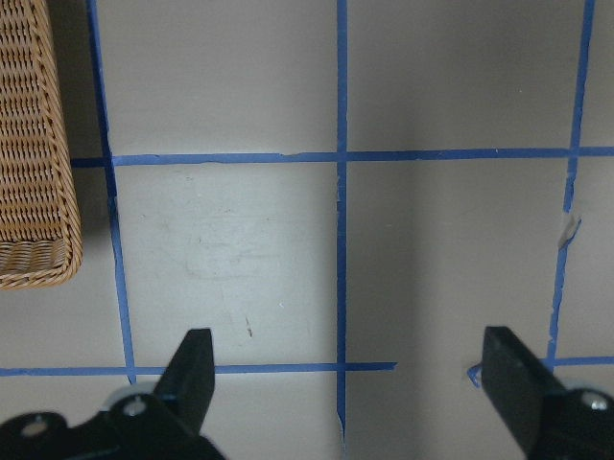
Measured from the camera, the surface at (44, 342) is 498 millimeters away.
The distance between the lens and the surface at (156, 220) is 470 millimeters.
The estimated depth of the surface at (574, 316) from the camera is 500 millimeters.
